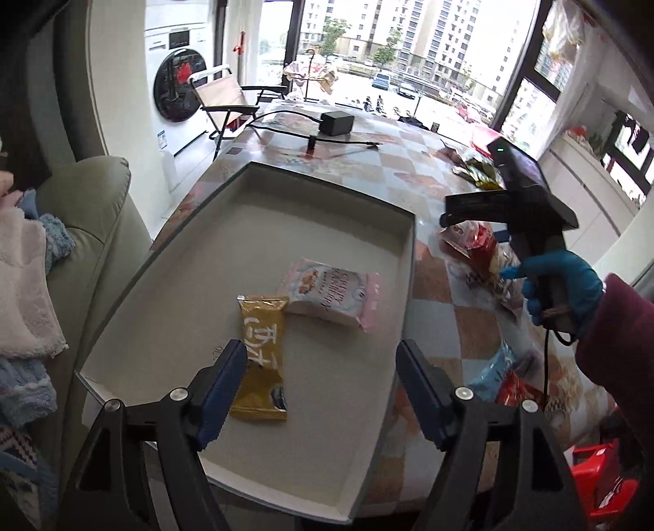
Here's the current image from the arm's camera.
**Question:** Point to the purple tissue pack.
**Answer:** can't see any purple tissue pack

**Question:** Camera distance of the shallow grey tray at (204, 262), in millimetres? A rough figure will do. Digits only.
**Answer:** 218

**Question:** The spot at pixel (243, 241) and the pink Crispy Cranberry pack at (331, 296): distance, in millimetres? A rough figure will do. Digits only.
**Answer:** 111

**Question:** Locate the gold snack bar and estimate the distance from the camera (millimetres).
**Answer:** (262, 360), 159 millimetres

